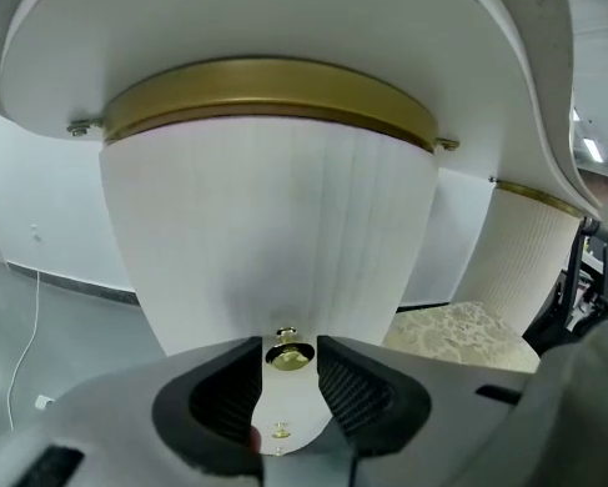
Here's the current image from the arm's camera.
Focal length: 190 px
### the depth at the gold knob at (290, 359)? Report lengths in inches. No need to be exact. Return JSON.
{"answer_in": 4}

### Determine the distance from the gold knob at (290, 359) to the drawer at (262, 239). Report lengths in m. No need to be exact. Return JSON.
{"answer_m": 0.07}

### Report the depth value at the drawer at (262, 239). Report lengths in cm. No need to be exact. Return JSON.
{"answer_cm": 8}

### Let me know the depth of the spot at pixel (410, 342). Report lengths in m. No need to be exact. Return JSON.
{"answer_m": 0.30}

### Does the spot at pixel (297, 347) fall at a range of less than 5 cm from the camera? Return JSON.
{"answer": false}

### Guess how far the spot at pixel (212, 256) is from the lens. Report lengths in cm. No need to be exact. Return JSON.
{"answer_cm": 8}

